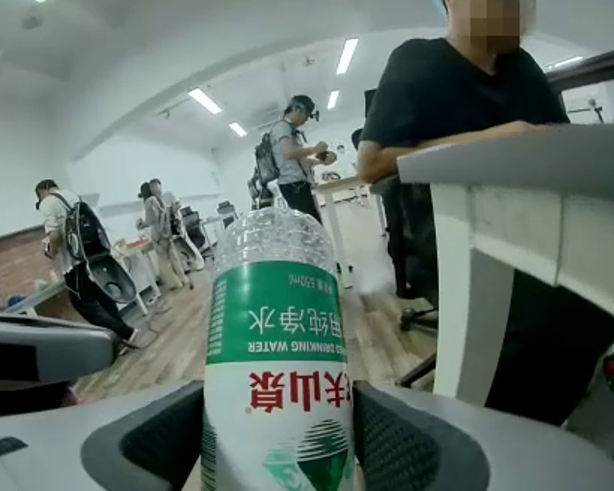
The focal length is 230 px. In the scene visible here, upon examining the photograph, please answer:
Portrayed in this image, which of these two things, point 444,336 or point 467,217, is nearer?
point 467,217

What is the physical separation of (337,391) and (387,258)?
198.8 cm

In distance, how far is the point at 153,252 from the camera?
3.178 m

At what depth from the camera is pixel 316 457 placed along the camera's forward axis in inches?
2.09

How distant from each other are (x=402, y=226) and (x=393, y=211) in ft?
0.163

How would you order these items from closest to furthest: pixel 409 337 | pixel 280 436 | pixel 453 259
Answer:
pixel 280 436 < pixel 453 259 < pixel 409 337

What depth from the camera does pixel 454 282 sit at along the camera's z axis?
0.181 m

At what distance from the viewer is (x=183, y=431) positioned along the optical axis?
0.057m

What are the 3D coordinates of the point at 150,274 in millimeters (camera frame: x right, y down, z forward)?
(-2158, 368, 2676)

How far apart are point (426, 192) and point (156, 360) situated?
5.651ft

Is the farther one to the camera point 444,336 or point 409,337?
point 409,337

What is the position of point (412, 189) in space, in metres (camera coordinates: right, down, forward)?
(0.293, -0.158, 0.610)

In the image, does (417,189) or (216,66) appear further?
(216,66)

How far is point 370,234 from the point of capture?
2786 millimetres

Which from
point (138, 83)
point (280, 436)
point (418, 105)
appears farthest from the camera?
point (138, 83)

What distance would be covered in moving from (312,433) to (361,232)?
2.983 metres

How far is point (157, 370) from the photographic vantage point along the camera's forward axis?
108.6cm

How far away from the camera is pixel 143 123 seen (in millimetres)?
3386

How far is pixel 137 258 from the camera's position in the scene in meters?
2.847

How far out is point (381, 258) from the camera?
1.969 m

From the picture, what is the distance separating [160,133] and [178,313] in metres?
4.056

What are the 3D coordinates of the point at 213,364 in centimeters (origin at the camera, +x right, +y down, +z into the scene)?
(-3.3, 4.3, 7.0)

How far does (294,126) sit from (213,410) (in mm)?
1968
